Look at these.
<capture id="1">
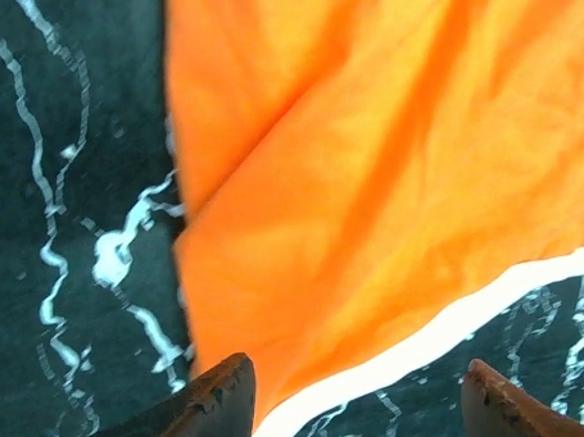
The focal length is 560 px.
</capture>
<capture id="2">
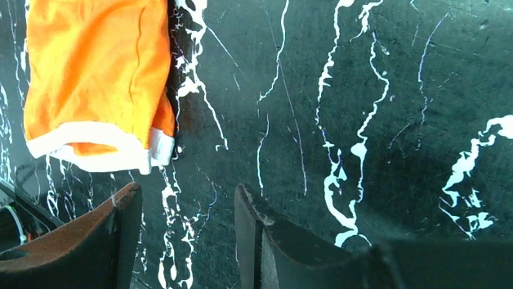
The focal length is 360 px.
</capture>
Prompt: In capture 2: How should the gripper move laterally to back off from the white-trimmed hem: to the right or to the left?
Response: right

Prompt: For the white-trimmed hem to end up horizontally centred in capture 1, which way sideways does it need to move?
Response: left

